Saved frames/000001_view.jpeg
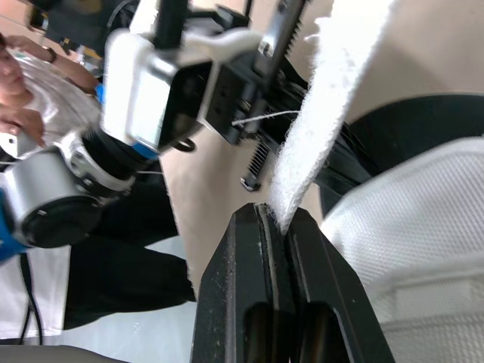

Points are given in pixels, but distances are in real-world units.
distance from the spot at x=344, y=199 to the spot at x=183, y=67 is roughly 0.09 m
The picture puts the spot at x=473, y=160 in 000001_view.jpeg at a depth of 0.10 m.
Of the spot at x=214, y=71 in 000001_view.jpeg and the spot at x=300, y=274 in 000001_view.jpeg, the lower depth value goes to the spot at x=300, y=274 in 000001_view.jpeg.
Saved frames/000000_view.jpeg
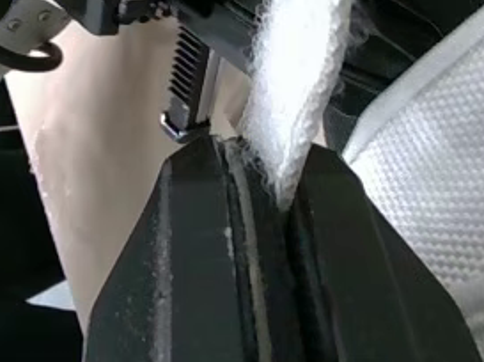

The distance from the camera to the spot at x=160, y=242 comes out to 0.07 m.
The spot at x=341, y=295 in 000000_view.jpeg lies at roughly 0.06 m from the camera.
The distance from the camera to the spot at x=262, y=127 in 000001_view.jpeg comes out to 0.16 m.
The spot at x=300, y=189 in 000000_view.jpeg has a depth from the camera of 0.08 m.
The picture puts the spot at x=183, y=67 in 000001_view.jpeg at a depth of 0.12 m.
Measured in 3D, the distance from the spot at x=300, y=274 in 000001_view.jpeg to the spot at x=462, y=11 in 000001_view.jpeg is 0.16 m.
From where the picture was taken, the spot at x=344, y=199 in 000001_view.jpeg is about 0.14 m away.
